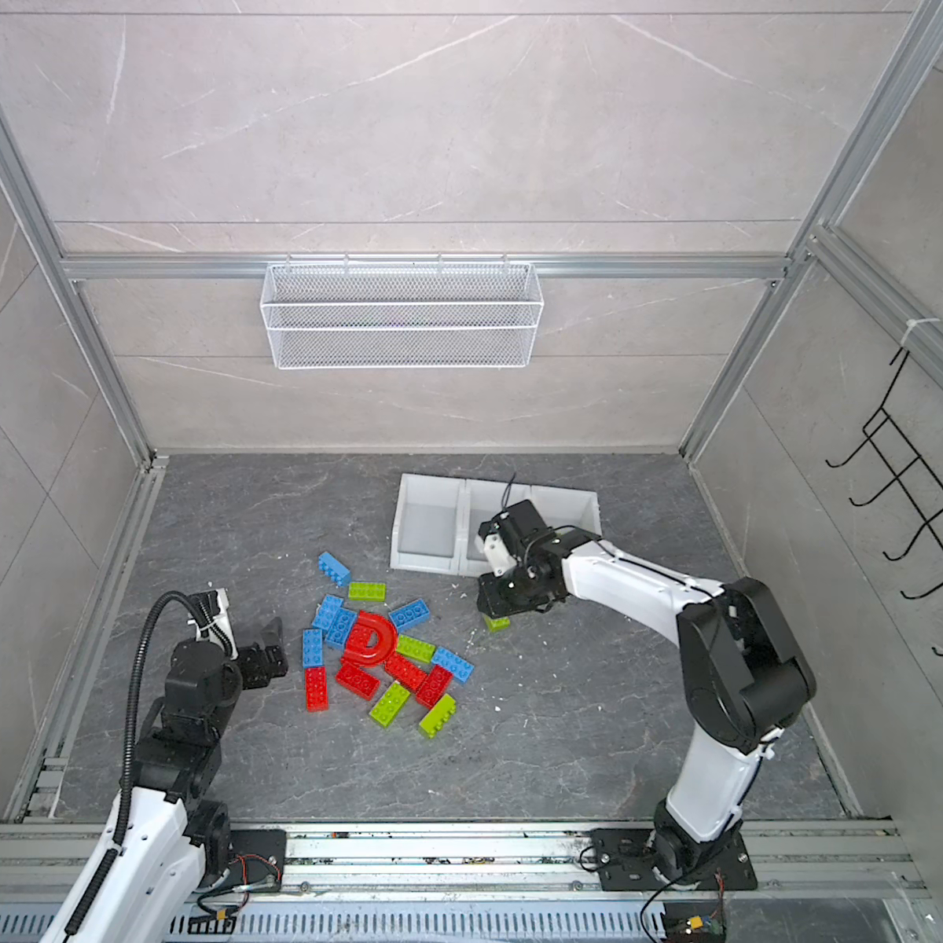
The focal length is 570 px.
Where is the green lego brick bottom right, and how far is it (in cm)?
(438, 715), 84.8 cm
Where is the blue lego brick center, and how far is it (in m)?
(412, 614), 0.965 m
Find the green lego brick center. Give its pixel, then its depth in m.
(412, 647), 0.937 m
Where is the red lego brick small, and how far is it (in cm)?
(356, 679), 89.5 cm
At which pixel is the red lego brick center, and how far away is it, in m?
(405, 671), 0.902 m
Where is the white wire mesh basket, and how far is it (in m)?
(346, 302), 0.935 m
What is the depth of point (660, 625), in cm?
56.7
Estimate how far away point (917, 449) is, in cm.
73.4
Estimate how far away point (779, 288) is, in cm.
95.5
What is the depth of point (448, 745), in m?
0.85
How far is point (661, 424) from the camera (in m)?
1.23
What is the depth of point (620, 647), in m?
0.95
